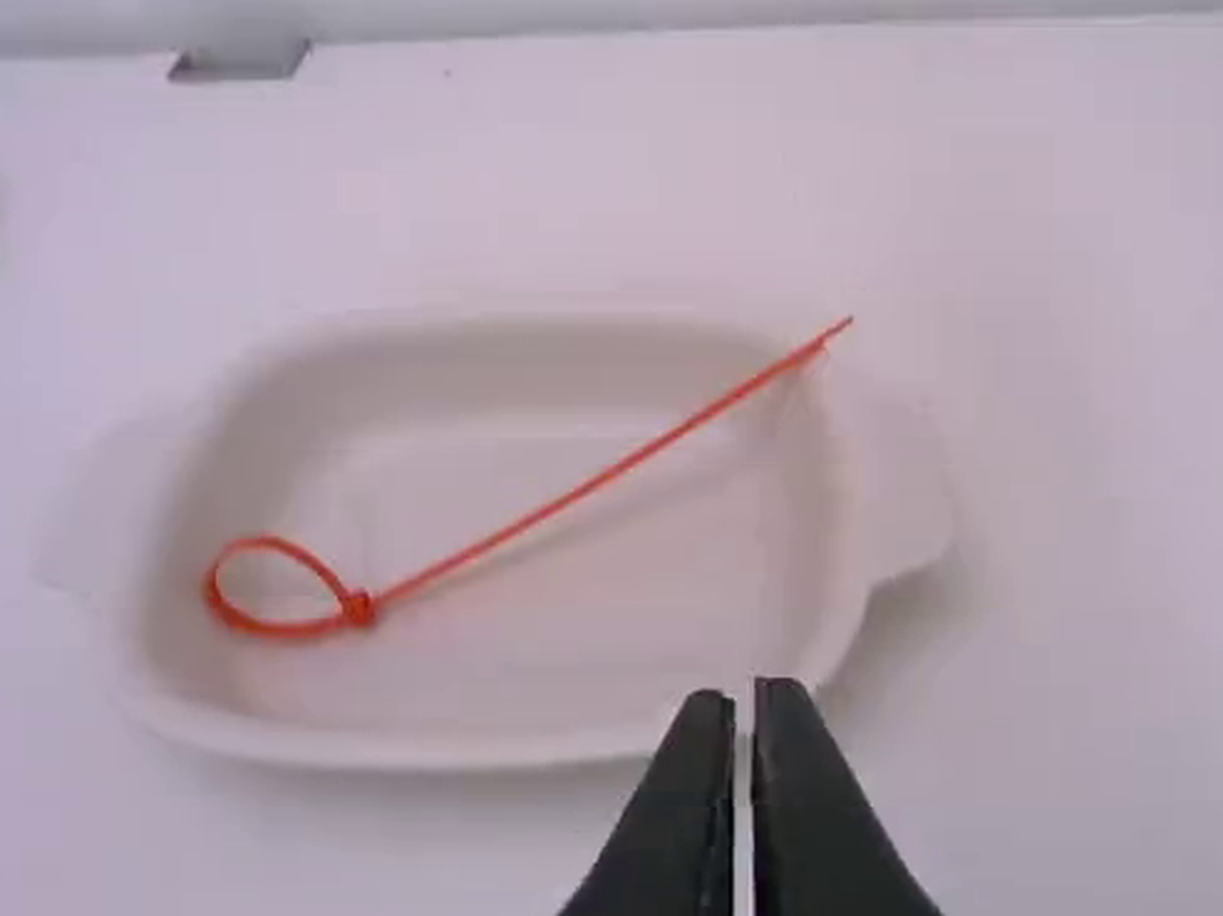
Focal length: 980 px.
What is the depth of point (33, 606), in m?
0.287
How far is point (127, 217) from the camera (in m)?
0.410
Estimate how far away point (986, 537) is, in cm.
29.7
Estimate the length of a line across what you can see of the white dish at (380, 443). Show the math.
Real span ≈ 23.3 cm
Edges: (58, 555), (948, 528)
Apparent span = √((948 − 58)² + (555 − 528)²) = 890 px
